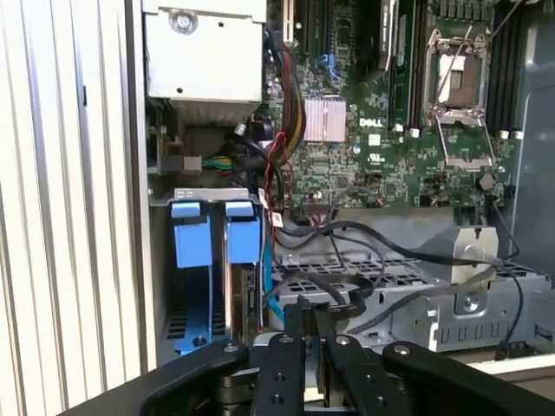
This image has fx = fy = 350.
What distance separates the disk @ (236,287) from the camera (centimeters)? Its depth is about 22.3cm.
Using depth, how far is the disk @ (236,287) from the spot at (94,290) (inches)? Close to 7.8in.
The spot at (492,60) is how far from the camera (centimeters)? Around 38.4cm.
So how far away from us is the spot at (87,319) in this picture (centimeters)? Close to 34.2cm.
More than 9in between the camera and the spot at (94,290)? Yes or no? Yes.
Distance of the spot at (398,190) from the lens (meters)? Approximately 0.385m.
